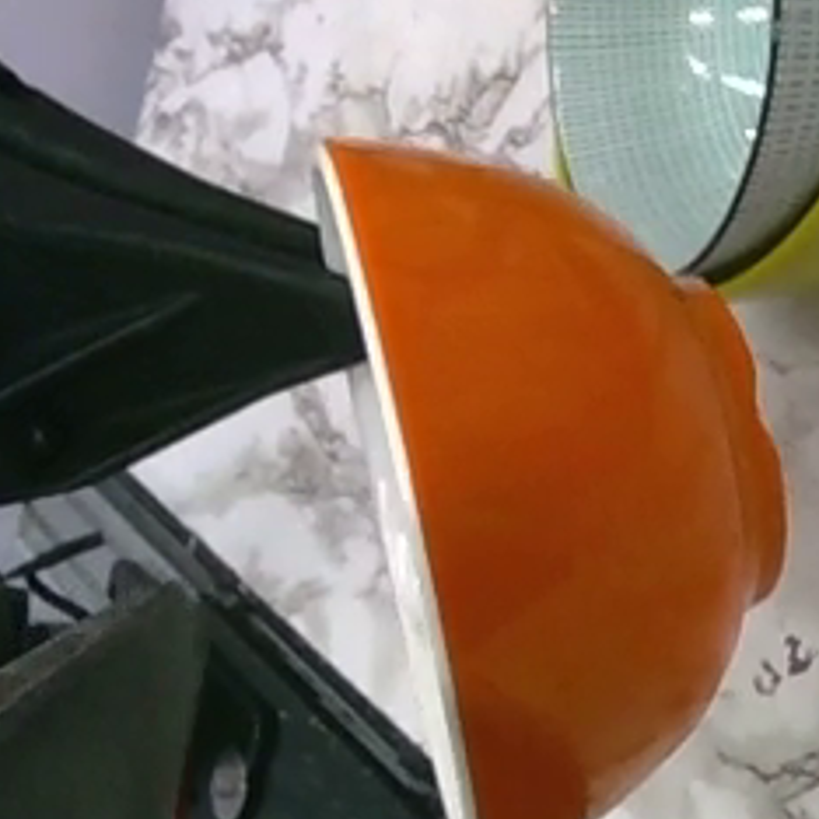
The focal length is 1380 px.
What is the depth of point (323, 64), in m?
0.59
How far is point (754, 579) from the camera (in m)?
0.20
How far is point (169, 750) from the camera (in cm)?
13.8
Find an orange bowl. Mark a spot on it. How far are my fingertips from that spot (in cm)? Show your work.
Where the fingertips would meet: pixel (534, 606), depth: about 14.9 cm
Orange bowl: pixel (582, 502), depth: about 16.8 cm
Ahead = object depth - fingertip depth = 16.8 - 14.9 = 1.9 cm
Right of the fingertips: about 0.5 cm
Down from the fingertips: about -1.0 cm
Straight-line distance = sqrt(ahead^2 + right^2 + down^2) = sqrt(1.9^2 + 0.5^2 + (-1.0)^2) = 2.2 cm
